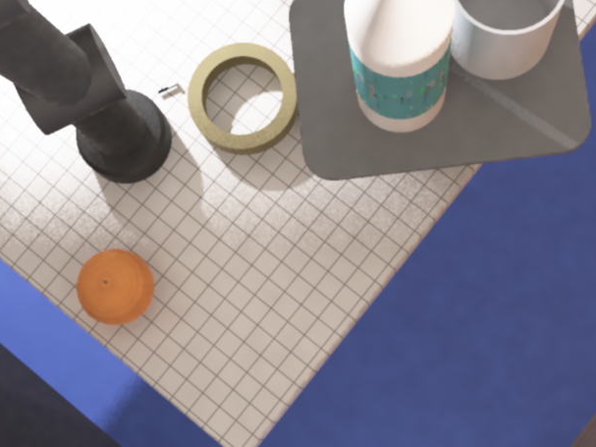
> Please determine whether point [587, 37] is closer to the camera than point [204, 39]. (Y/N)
N
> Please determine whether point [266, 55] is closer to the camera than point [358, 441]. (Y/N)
Y
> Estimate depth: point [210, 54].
approx. 104.1 cm
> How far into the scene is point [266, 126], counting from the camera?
approx. 102.3 cm
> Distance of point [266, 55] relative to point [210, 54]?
approx. 5.3 cm
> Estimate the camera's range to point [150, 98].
approx. 103.1 cm
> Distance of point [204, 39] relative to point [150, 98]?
approx. 8.6 cm
